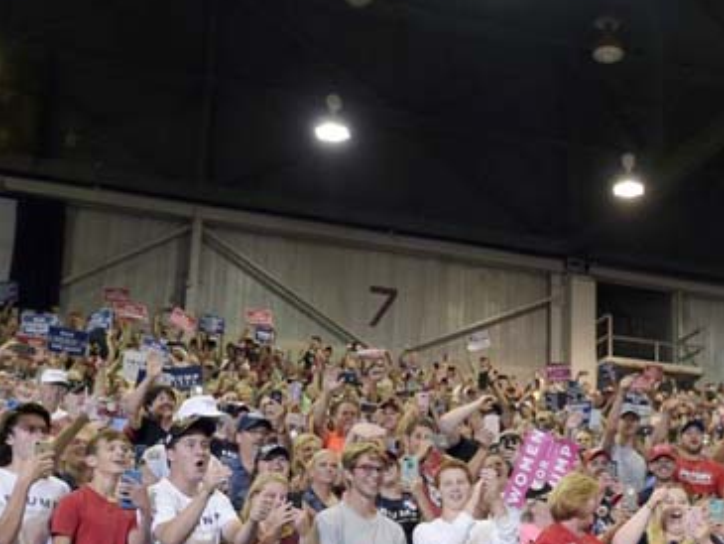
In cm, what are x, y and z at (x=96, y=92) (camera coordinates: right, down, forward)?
(-412, -279, 2015)

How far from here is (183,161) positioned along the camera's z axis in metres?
20.6

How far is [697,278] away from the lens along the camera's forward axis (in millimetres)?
23300

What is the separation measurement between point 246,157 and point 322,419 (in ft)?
37.7

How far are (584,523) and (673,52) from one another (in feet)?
51.9

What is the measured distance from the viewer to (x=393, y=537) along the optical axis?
6519 millimetres

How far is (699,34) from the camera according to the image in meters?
20.5

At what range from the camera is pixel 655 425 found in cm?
1072

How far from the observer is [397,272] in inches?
857

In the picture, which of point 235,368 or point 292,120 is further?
point 292,120

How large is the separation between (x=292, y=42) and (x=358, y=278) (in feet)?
13.4

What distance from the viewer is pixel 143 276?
20.2 m

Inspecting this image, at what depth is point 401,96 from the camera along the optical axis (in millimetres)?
21334

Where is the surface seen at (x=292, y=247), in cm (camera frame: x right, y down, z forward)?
(-115, -41, 2122)

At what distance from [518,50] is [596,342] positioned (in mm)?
5414

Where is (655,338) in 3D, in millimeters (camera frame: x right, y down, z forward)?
(5687, 1276, 23307)

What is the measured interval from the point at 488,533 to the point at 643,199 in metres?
14.7

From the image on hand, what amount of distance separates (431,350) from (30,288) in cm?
670

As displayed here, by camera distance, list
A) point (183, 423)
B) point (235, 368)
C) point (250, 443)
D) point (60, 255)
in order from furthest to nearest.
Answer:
1. point (60, 255)
2. point (235, 368)
3. point (250, 443)
4. point (183, 423)

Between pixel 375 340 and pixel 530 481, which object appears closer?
pixel 530 481

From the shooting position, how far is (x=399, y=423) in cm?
957

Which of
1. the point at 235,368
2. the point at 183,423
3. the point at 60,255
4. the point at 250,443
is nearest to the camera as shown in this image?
the point at 183,423

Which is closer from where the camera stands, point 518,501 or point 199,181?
point 518,501
